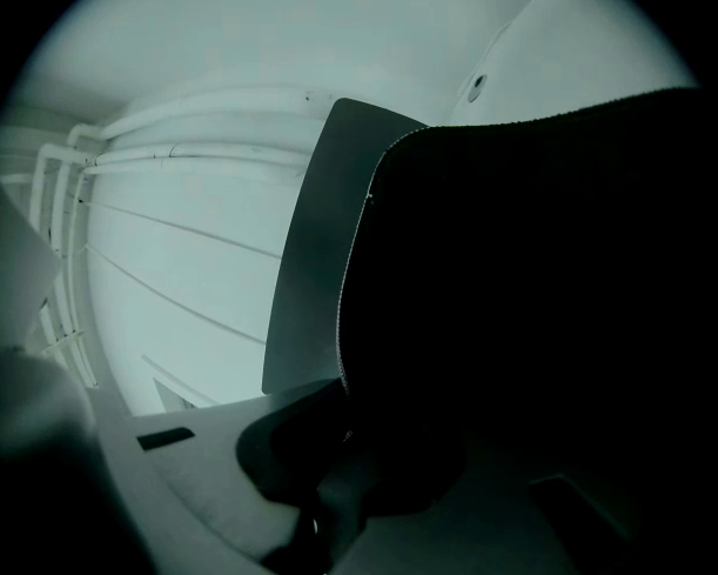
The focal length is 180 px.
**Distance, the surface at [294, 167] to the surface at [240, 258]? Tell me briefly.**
Roughly 34.1 cm in a straight line.

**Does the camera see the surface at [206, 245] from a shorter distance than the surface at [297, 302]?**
no

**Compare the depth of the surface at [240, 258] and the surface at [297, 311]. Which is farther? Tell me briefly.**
The surface at [240, 258] is further.

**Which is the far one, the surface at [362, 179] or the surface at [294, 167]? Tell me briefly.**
The surface at [294, 167] is the farther one.

